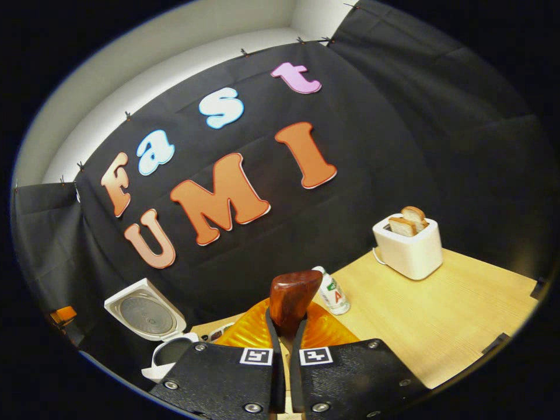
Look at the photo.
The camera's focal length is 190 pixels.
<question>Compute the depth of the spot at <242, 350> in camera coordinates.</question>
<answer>Roughly 6.2 cm from the viewpoint.</answer>
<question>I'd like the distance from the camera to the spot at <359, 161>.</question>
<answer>The camera is 71.2 cm from the spot at <359, 161>.</answer>
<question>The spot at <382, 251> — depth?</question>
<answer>It's 52.1 cm away.</answer>
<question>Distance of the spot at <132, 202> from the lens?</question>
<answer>It's roughly 72.8 cm from the lens.</answer>
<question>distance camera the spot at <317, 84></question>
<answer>The camera is 68.1 cm from the spot at <317, 84>.</answer>
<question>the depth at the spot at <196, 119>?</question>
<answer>Depth: 70.0 cm.</answer>
